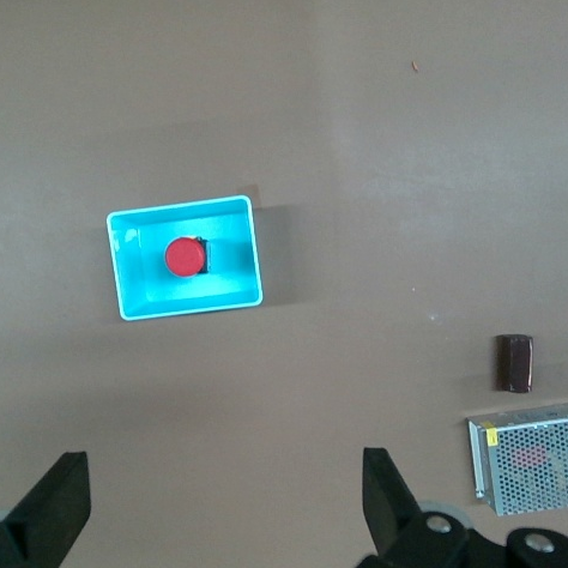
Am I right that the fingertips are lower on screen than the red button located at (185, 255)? yes
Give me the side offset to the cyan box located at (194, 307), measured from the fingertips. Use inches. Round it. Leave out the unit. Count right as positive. -2
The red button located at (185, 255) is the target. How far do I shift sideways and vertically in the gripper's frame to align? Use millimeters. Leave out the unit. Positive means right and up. (-61, 66)
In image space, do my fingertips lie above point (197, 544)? yes
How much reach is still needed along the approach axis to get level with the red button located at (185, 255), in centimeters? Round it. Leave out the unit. 29
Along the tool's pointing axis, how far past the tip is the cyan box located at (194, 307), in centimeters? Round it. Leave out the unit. 32
